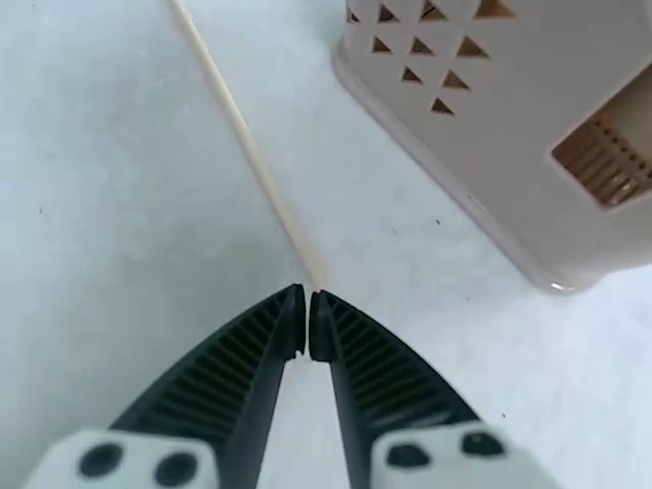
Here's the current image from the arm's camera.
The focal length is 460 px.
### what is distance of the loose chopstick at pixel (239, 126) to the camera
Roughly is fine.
From the look of it, the loose chopstick at pixel (239, 126) is 196 mm from the camera.

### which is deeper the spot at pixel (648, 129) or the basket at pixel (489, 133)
Comparing the basket at pixel (489, 133) and the spot at pixel (648, 129), the more distant object is the basket at pixel (489, 133).

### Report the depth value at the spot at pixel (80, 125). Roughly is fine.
The camera is separated from the spot at pixel (80, 125) by 196 mm.

